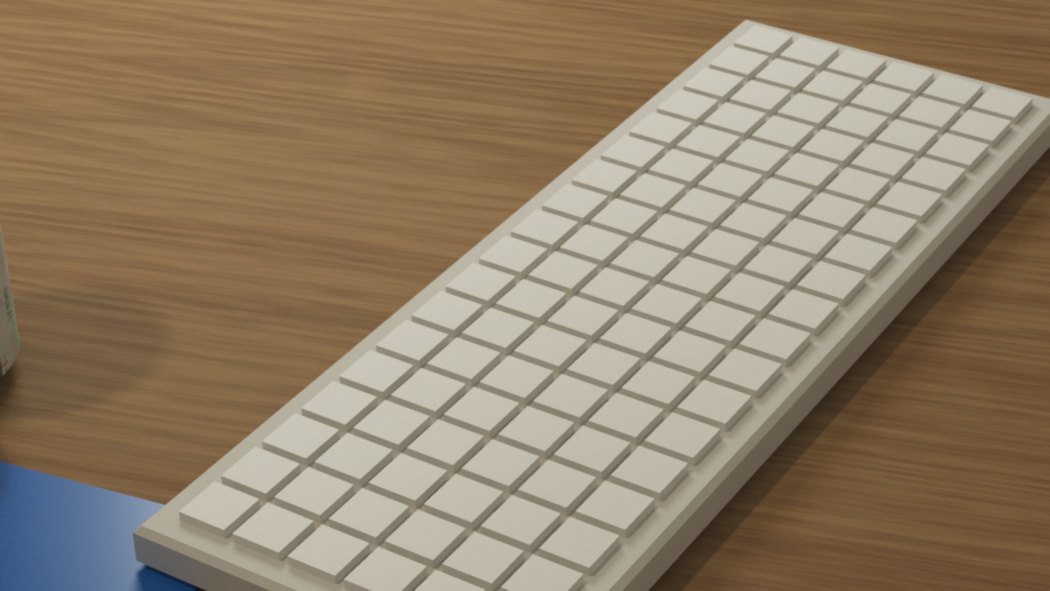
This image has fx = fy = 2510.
- How far is the point at (787, 71) from me, looking through this camera?
- about 0.905 metres
- How far is the point at (608, 541) from me, looking through this camera?
- about 0.684 metres
- How far is the keyboard located at (618, 337) from me, looking through this camera?
- about 0.766 metres
- How far is the point at (225, 482) from me, looking through this camera?
- about 0.714 metres
- How far is the point at (453, 400) from me, looking through this camera?
- about 0.744 metres
